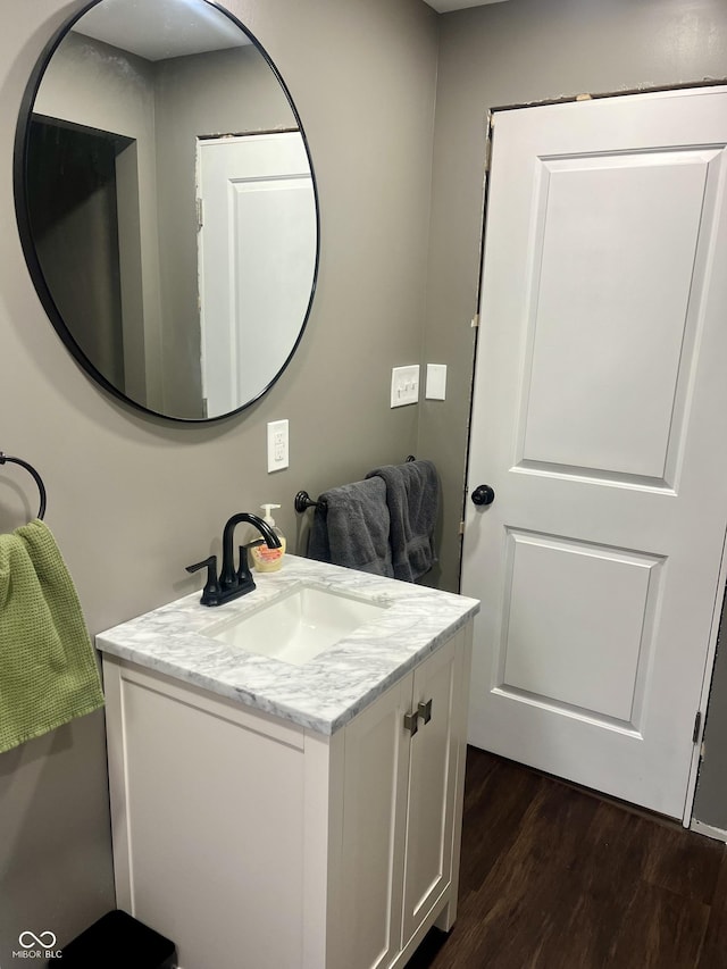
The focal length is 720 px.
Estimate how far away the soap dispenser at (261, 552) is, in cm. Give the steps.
Edge pixels: (268, 503), (268, 572)
Actual span ~ 17.0 cm
Span in pixels = 572 - 503 = 69 px
Depth = focal length * actual span / span in pixels = 720 * 17.0 / 69 = 177.4 cm
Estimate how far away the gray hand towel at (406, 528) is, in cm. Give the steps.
Edge pixels: (389, 465), (422, 582)
Actual span ~ 38.0 cm
Span in pixels = sqrt((422 - 389)**2 + (582 - 465)**2) = 122 px
Depth = focal length * actual span / span in pixels = 720 * 38.0 / 122 = 224.3 cm
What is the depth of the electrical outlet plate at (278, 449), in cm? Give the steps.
Edge pixels: (278, 420), (277, 472)
Actual span ~ 13.3 cm
Span in pixels = sqrt((278 - 277)**2 + (472 - 420)**2) = 52 px
Depth = focal length * actual span / span in pixels = 720 * 13.3 / 52 = 184.2 cm
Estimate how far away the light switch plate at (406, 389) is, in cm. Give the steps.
Edge pixels: (404, 365), (404, 406)
Actual span ~ 13.2 cm
Span in pixels = 406 - 365 = 41 px
Depth = focal length * actual span / span in pixels = 720 * 13.2 / 41 = 231.8 cm
